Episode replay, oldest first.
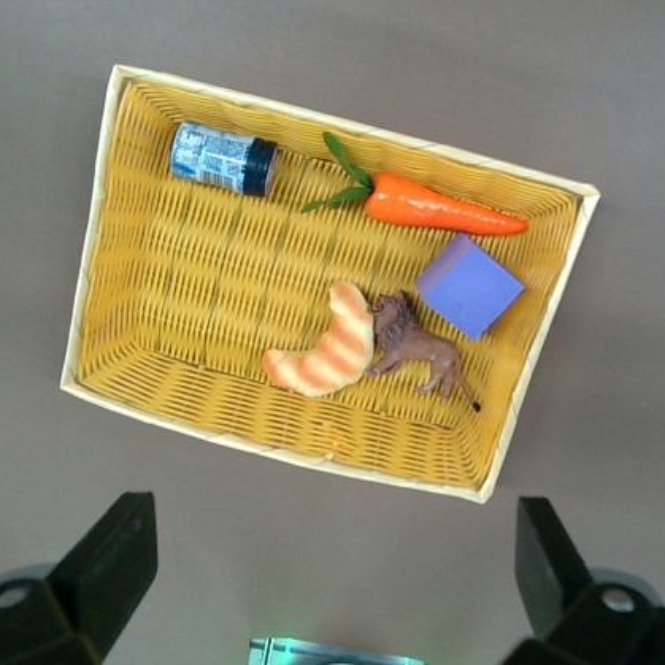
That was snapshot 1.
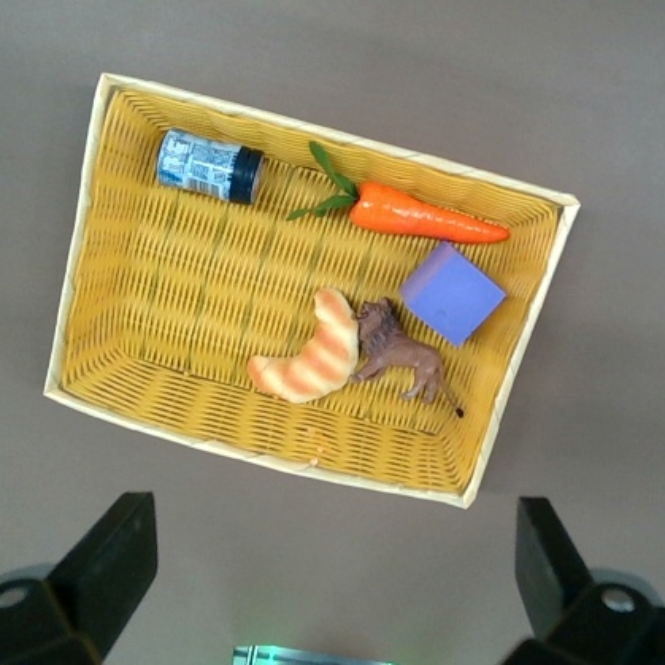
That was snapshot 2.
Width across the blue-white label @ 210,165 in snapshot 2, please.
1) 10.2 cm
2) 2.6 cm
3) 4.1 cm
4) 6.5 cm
3
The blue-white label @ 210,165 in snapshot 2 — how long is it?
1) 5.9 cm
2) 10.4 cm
1
